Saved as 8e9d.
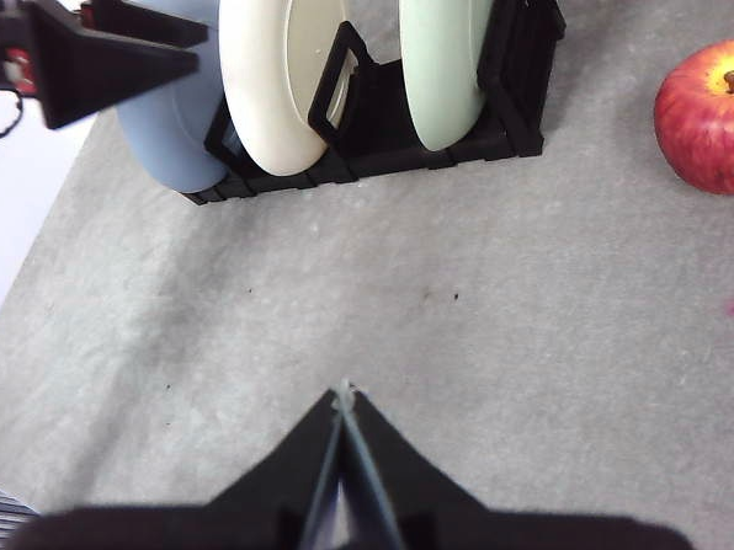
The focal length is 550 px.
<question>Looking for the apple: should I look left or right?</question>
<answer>right</answer>
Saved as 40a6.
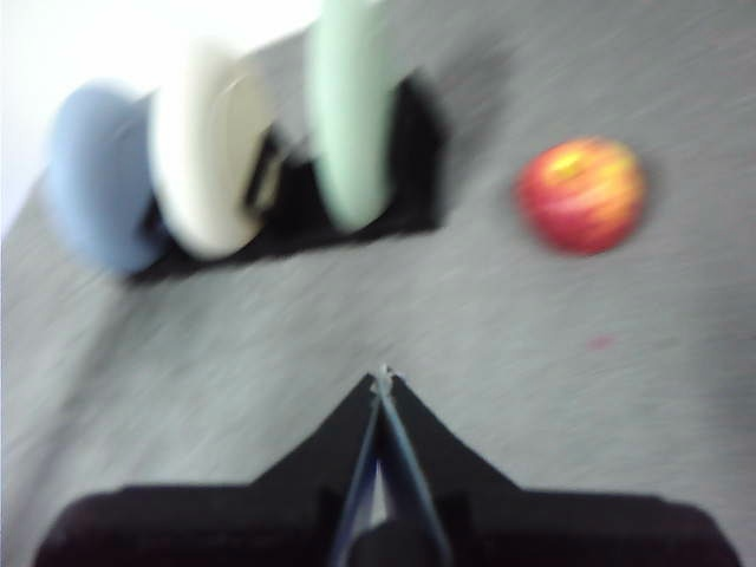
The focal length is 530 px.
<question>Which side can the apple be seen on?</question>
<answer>right</answer>
